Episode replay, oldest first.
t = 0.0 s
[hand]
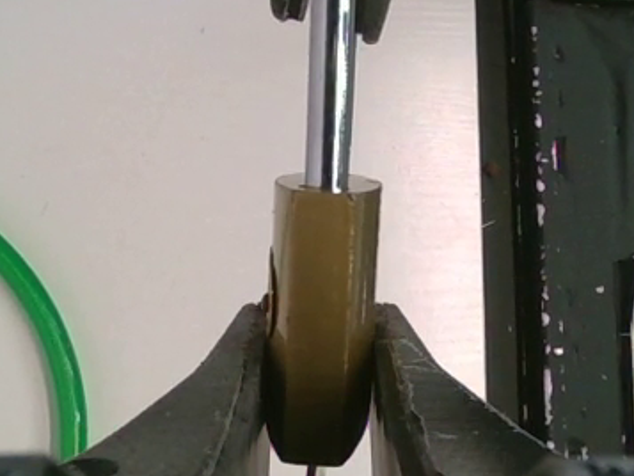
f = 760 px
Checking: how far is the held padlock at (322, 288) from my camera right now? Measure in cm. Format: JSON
{"answer_cm": 11.0}
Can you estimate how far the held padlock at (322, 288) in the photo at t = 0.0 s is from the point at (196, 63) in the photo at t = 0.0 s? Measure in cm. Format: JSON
{"answer_cm": 27.6}
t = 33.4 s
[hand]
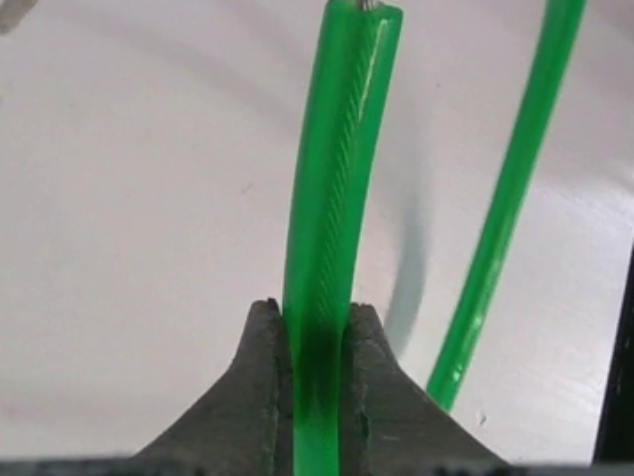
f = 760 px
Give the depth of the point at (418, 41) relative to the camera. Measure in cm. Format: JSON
{"answer_cm": 35.3}
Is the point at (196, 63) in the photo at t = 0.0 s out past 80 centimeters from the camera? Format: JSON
{"answer": false}
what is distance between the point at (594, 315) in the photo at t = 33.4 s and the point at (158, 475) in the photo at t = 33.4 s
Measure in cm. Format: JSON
{"answer_cm": 37.6}
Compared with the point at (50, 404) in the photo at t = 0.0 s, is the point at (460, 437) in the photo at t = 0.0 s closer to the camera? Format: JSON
{"answer": true}
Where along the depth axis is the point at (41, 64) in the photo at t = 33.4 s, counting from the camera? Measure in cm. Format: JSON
{"answer_cm": 27.4}
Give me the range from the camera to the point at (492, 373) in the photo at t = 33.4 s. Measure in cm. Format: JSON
{"answer_cm": 34.6}
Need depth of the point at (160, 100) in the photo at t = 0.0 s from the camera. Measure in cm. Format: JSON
{"answer_cm": 36.0}
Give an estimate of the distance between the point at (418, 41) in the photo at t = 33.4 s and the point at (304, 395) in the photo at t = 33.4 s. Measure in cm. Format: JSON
{"answer_cm": 28.3}
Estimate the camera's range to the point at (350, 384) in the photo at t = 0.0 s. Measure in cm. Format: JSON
{"answer_cm": 10.1}
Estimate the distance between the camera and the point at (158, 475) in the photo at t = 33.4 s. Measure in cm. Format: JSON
{"answer_cm": 3.5}
